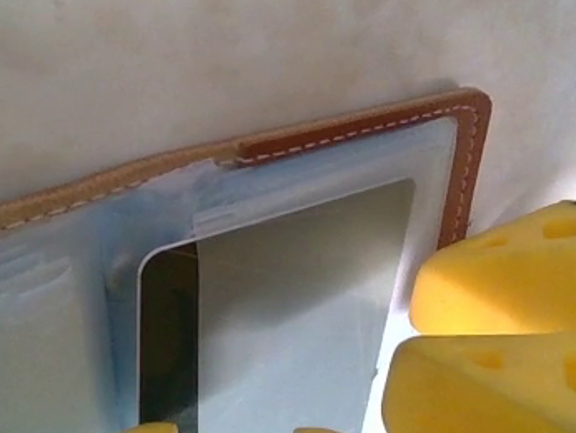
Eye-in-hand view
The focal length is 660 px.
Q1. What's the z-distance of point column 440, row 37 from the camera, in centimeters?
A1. roughly 12.0 centimeters

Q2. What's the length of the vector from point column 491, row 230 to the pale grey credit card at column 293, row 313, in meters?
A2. roughly 0.044 meters

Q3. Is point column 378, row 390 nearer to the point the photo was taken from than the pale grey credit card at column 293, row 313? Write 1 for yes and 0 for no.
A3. 0

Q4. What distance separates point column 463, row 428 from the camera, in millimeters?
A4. roughly 85 millimeters

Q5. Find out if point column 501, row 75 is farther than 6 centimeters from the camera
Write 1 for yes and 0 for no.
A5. 1

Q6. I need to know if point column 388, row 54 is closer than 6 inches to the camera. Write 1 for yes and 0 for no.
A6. 1

